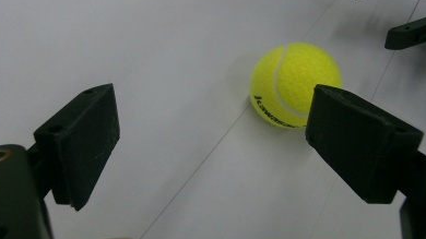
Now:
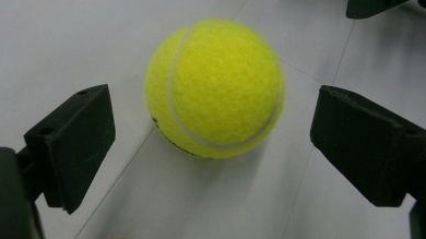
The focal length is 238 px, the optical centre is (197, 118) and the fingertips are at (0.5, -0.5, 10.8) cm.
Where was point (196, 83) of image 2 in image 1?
[293, 75]
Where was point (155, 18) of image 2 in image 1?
[243, 40]
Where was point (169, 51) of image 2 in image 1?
[275, 58]
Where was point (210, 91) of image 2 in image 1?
[301, 79]
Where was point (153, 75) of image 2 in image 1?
[263, 70]
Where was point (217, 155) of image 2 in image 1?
[296, 122]
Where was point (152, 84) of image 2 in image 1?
[262, 76]
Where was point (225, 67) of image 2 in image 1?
[310, 67]
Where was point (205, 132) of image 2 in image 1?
[294, 103]
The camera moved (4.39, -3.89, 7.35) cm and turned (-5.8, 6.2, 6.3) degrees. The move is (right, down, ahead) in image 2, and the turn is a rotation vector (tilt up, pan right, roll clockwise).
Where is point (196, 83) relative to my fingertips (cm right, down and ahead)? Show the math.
In image 1: (293, 75)
Lens distortion: small
Without the rotation = (293, 75) rotated by (5.8, -6.2, -6.3) degrees = (260, 43)
Disparity in x = 260 − 196 = 64 px
Pixels from centre = 260 − 197 = 63 px
Depth = (focal length × move right − pixels from centre × move ahead) / disparity = (238 × 4.39 − 63 × 7.35) / 64 = (1044.82 − 463.05) / 64 = 581.77 / 64 = 9.1 cm
Right of the camera = (x − centre x) × depth / focal length = (196 − 197) × 9.1 / 238 = 0.0 cm
Down from the camera = (y − centre y) × depth / focal length = (83 − 118) × 9.1 / 238 = -1.3 cm
Offset = (right, down, depth) − fingertips = (0.0, -1.3, 9.1) − (0.5, -0.5, 10.8) = (-0.5, -0.8, -1.7) cm
Between the fingers? maybe
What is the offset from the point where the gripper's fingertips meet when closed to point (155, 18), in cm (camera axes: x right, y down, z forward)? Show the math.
In image 1: (243, 40)
Lens distortion: small
Without the rotation = (243, 40) rotated by (5.8, -6.2, -6.3) degrees = (208, 10)
Disparity in x = 208 − 155 = 53 px
Pixels from centre = 208 − 197 = 11 px
Depth = (focal length × move right − pixels from centre × move ahead) / disparity = (238 × 4.39 − 11 × 7.35) / 53 = (1044.82 − 80.85) / 53 = 963.97 / 53 = 18.2 cm
Right of the camera = (x − centre x) × depth / focal length = (155 − 197) × 18.2 / 238 = -3.2 cm
Down from the camera = (y − centre y) × depth / focal length = (18 − 118) × 18.2 / 238 = -7.6 cm
Offset = (right, down, depth) − fingertips = (-3.2, -7.6, 18.2) − (0.5, -0.5, 10.8) = (-3.7, -7.1, 7.4) cm
Between the fingers? no
